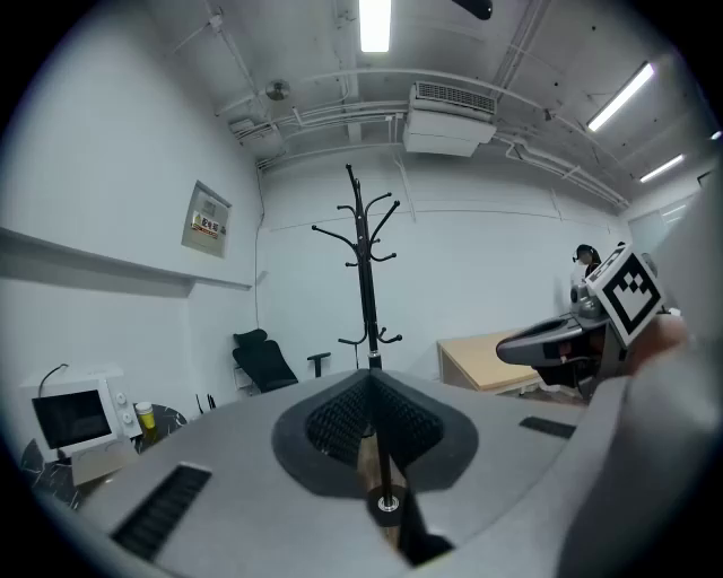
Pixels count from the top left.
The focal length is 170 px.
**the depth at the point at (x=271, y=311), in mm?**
Close to 1659 mm.

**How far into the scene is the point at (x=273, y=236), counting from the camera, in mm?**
1772 mm.

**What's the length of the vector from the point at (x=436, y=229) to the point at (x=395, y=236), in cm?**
roughly 46.5 cm

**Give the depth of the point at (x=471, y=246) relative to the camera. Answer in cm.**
The point at (x=471, y=246) sits about 169.5 cm away.

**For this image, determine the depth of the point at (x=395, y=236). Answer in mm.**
Maybe 1734 mm.

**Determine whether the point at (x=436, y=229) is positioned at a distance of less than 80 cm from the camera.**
no

